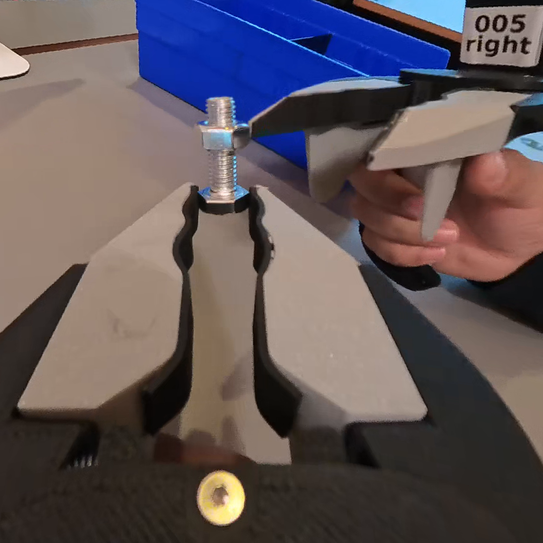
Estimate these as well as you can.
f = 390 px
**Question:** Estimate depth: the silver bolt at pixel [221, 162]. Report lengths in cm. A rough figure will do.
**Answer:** 12 cm.

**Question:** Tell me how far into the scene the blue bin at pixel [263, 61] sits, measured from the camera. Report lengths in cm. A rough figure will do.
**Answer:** 32 cm.

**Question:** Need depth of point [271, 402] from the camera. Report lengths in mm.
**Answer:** 78 mm.

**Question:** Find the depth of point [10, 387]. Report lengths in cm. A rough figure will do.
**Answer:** 6 cm.

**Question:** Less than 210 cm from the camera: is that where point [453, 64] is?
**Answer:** Yes.

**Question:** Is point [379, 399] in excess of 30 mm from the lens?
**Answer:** Yes.

